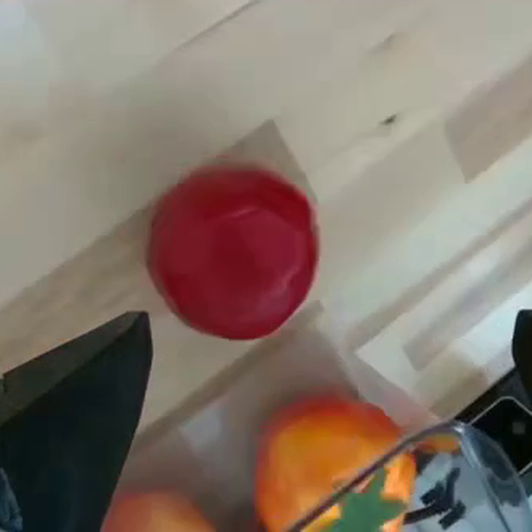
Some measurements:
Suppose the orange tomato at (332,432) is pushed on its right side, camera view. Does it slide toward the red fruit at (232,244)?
yes
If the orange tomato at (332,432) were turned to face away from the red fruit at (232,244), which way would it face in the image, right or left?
right
